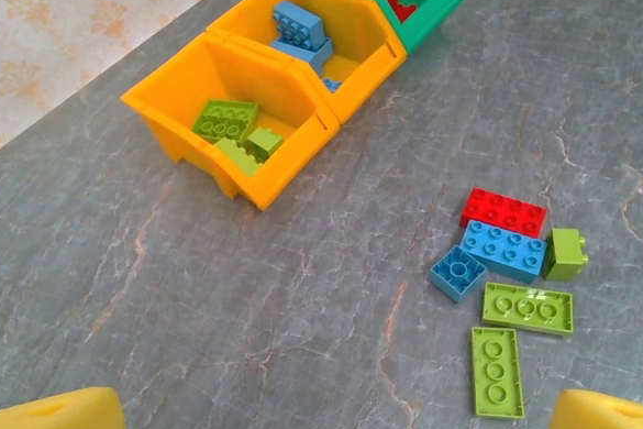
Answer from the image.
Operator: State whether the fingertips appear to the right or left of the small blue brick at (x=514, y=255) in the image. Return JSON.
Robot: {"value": "left"}
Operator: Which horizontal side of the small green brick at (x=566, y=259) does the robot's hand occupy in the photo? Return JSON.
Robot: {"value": "left"}
